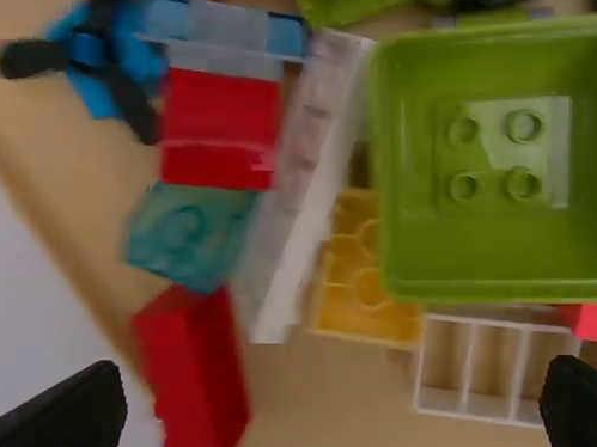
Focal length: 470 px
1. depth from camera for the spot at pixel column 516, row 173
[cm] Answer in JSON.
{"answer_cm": 12.2}
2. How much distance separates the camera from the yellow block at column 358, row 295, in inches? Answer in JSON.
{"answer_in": 5.5}
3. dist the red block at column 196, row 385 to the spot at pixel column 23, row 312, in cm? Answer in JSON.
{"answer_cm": 10.1}
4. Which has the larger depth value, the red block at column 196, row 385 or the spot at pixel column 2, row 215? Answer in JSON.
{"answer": "spot at pixel column 2, row 215"}
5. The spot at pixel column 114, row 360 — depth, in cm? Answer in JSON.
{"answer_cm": 20.8}
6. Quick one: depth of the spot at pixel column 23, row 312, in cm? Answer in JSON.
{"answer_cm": 21.2}
